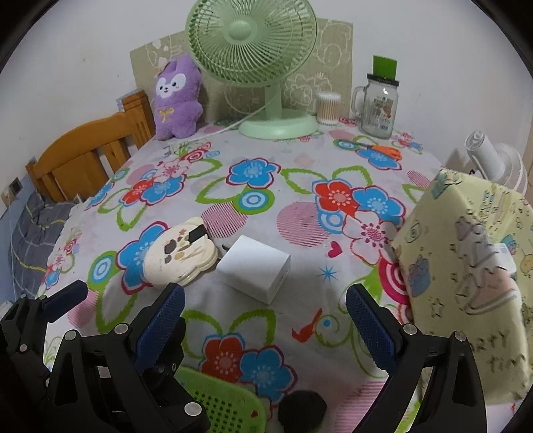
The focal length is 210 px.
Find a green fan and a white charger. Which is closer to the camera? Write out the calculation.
Green fan: pixel (250, 57), depth ≈ 22.6 cm
White charger: pixel (254, 268), depth ≈ 14.7 cm
Depths: 14.7 < 22.6
Answer: white charger
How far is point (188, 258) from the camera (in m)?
0.16
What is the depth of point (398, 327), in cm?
6.5
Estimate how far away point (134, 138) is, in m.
0.48
